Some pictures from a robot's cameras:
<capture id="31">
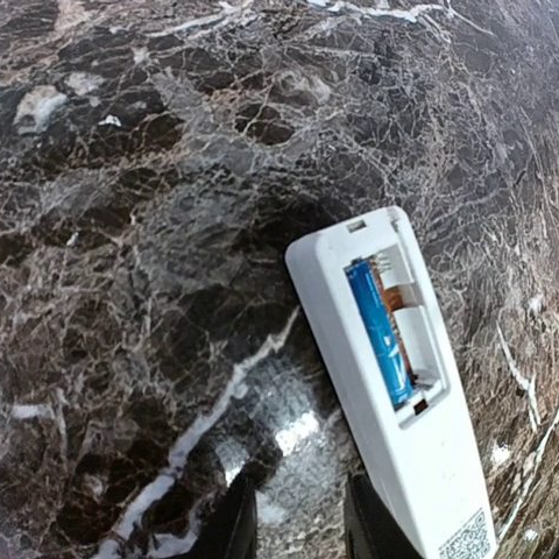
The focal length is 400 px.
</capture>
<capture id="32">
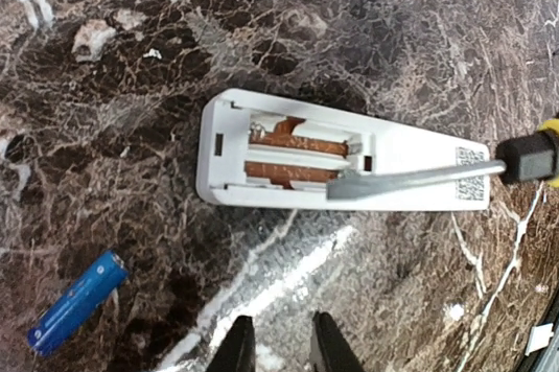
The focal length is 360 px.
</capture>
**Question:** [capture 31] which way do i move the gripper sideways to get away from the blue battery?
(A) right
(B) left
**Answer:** B

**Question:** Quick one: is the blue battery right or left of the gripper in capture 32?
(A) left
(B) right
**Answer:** A

